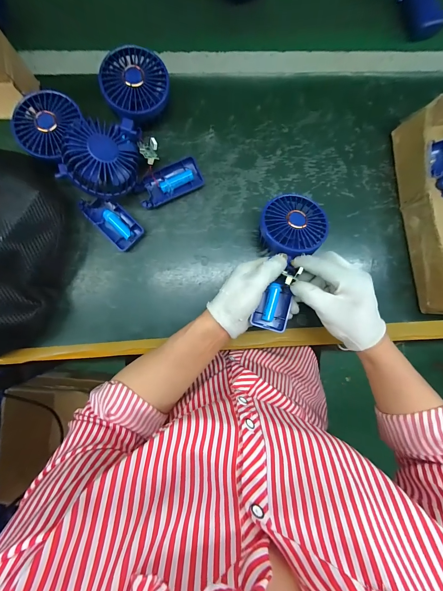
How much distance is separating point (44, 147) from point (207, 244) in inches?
9.69

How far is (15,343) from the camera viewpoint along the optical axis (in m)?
0.34

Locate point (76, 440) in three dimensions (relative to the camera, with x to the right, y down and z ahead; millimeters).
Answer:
(-159, 159, 280)

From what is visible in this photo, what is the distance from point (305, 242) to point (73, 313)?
340mm

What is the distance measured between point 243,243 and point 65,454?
0.33 m

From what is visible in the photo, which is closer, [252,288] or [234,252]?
[252,288]

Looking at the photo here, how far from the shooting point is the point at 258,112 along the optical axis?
37.7 cm

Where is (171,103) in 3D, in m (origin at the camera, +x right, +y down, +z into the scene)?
(-0.073, -0.280, 0.373)

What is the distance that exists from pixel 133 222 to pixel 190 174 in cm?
10.6

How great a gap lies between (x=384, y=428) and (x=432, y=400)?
0.272ft

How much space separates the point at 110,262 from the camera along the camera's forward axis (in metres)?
0.37

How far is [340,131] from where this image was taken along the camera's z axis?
1.259 feet

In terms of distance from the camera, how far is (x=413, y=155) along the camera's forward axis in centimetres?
34.9

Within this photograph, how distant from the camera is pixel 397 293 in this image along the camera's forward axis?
1.303 ft

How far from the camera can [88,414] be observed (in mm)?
319

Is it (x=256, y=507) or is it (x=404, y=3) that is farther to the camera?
(x=404, y=3)

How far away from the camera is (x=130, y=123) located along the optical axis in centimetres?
35.3

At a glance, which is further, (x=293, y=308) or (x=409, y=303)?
(x=409, y=303)

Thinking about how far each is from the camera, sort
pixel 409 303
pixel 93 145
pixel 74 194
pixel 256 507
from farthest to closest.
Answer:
1. pixel 409 303
2. pixel 74 194
3. pixel 93 145
4. pixel 256 507

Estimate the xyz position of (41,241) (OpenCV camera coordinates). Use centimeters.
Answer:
(-22.9, -6.9, 32.6)

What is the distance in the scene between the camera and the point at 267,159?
38.3cm

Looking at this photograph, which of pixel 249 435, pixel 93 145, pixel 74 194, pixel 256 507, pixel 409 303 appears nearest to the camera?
pixel 256 507

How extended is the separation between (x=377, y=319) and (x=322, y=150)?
26.3cm
